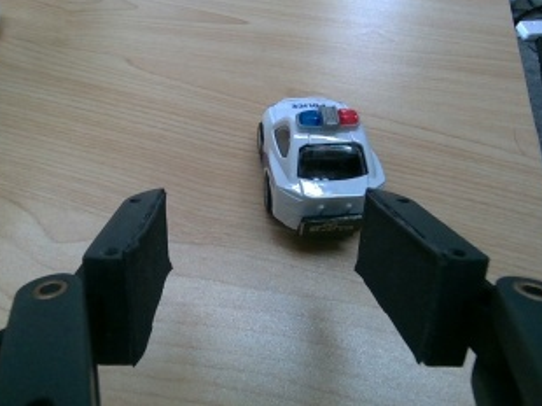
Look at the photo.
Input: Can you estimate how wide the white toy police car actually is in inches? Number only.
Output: 1.6
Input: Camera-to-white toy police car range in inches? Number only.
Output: 5.2
